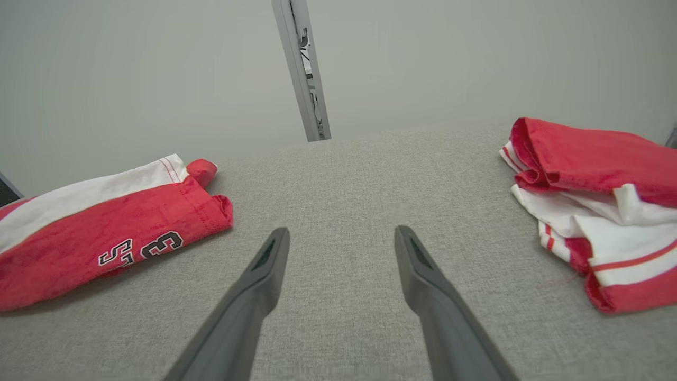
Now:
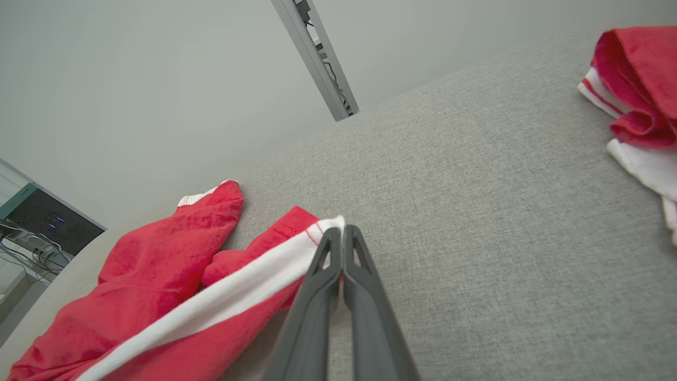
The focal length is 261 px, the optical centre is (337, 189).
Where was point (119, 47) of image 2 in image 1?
[116, 16]
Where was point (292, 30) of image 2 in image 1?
[289, 54]
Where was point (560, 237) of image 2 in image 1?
[477, 236]
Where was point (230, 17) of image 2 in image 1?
[237, 26]
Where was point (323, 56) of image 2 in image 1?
[311, 86]
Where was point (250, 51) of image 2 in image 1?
[247, 60]
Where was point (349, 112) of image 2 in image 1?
[322, 137]
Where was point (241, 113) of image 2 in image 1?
[220, 112]
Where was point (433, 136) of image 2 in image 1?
[399, 164]
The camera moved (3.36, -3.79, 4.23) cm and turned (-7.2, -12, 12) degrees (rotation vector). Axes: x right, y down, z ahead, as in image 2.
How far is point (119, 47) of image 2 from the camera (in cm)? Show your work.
Same point in image 1: (116, 16)
Lens distortion: too large to triangulate
Depth by eye ≈ 51.6 cm
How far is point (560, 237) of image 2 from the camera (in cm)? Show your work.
Same point in image 1: (477, 236)
Lens distortion: small
Corrected for the turn = (477, 236) rotated by (7.2, 12, -12) degrees = (560, 167)
Disparity in y = 167 - 237 = -70 px
Pixels from centre = 167 - 189 = -22 px
Depth = (focal length * move down - pixels from centre * move ahead) / disparity = (261 * (-3.79) - (-22) * 4.23) / (-70) = (-989.19 - (-93.06)) / (-70) = -896.13 / (-70) = 12.8 cm
